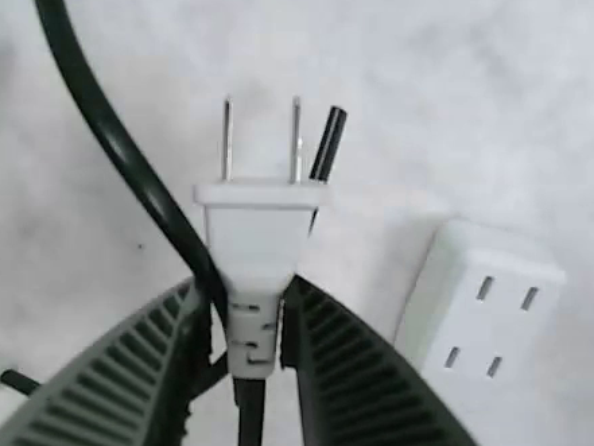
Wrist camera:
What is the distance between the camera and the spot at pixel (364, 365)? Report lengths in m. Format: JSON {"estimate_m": 0.105}
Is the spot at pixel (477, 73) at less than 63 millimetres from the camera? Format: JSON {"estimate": false}
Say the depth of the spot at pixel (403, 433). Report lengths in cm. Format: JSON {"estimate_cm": 9.0}
